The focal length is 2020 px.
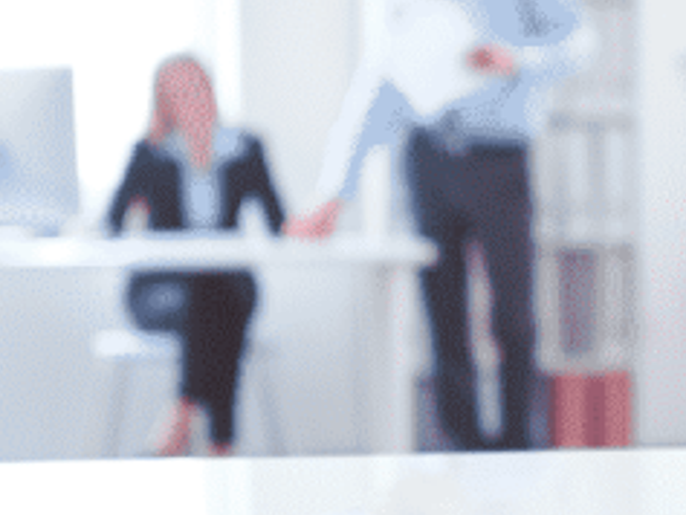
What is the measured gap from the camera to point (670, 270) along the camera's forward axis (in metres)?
5.23

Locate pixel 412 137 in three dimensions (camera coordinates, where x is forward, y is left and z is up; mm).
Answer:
(3891, -138, 227)

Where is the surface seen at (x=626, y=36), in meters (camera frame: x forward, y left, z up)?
(5.15, -0.72, 0.57)

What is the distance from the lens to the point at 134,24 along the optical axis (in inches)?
196

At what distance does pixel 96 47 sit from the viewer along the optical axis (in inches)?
196

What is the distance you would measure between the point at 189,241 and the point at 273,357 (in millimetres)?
1215

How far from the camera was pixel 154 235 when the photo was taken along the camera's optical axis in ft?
14.6

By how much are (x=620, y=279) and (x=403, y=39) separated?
1.47 m

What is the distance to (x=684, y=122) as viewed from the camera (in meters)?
5.23

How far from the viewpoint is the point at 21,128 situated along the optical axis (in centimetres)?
474

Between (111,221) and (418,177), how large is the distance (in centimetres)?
81

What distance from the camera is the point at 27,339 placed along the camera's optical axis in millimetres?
5052

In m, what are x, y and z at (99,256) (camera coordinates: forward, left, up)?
(3.59, 0.39, 0.00)

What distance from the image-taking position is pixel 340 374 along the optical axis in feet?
16.9

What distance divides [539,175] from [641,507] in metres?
4.45

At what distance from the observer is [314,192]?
502 cm
